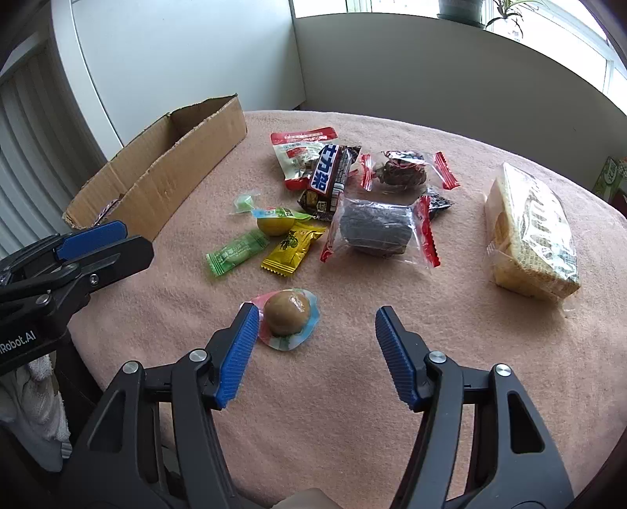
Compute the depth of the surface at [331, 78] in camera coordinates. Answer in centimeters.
Roughly 62.4 cm.
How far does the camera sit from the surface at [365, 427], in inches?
Roughly 3.8 in.
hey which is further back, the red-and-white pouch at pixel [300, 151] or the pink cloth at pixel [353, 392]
The red-and-white pouch.
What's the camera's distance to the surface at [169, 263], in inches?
Roughly 7.1 in.
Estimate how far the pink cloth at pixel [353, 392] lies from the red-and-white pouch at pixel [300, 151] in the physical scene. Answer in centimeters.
Roughly 21.3 cm.
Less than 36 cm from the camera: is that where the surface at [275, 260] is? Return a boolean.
True
